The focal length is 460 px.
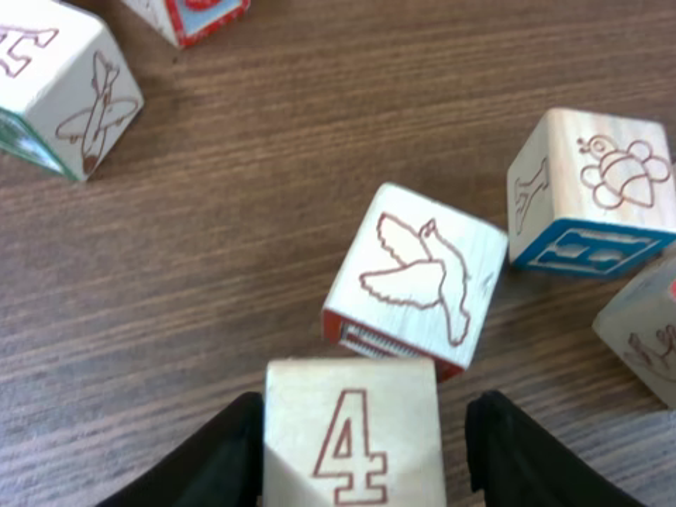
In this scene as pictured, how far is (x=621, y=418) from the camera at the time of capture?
10.7 centimetres

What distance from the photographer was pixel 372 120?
0.465ft

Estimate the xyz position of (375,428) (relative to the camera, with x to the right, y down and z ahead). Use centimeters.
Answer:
(0.6, 2.9, 7.5)

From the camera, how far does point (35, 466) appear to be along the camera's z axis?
10.2 centimetres

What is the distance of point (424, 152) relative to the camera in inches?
5.42

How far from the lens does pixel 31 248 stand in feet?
0.400

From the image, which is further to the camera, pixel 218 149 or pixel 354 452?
pixel 218 149

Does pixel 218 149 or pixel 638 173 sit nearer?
pixel 638 173

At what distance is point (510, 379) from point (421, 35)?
118mm

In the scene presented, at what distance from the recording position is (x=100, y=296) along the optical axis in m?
0.117

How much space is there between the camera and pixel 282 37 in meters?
0.154

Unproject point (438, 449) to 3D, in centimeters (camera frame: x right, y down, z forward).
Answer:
(1.7, 3.2, 7.4)

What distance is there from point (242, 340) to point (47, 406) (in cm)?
4.5

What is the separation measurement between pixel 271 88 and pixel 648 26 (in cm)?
14.5

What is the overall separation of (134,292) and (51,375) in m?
0.025

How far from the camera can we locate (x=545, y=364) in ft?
0.370

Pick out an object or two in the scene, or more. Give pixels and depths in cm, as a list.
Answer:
- bee cube (600, 190): 9.8 cm
- bird cube (417, 283): 8.9 cm
- aeroplane cube (30, 76): 10.5 cm
